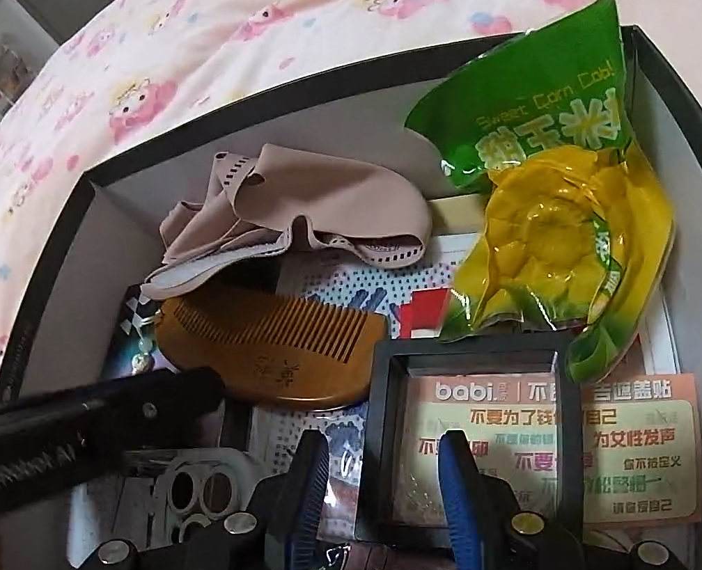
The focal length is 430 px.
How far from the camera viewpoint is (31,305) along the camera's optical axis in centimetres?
18.3

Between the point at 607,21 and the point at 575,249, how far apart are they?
80 mm

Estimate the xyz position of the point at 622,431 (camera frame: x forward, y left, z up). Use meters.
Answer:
(0.115, -0.089, -0.047)

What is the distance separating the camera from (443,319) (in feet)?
0.481

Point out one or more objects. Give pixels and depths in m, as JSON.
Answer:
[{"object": "corn packet", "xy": [555, 217], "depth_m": 0.119}, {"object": "pink sticker sheet", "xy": [631, 447], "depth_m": 0.111}, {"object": "comb", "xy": [276, 342], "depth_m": 0.177}]

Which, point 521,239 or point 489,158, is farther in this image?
point 489,158

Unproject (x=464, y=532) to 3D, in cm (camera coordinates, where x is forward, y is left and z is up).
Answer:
(7.2, -2.2, -4.8)

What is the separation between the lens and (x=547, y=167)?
0.121 meters

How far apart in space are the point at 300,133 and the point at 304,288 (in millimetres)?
70

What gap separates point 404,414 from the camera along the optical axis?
143mm

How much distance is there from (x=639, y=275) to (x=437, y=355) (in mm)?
73

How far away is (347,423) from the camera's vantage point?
0.153 m

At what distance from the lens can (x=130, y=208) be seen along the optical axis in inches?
9.44

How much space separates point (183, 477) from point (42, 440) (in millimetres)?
77

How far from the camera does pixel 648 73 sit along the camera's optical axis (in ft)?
0.372

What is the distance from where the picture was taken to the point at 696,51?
0.150m

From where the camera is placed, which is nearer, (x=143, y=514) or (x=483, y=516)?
(x=483, y=516)

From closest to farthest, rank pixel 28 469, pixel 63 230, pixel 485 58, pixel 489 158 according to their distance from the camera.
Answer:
pixel 28 469 → pixel 485 58 → pixel 489 158 → pixel 63 230
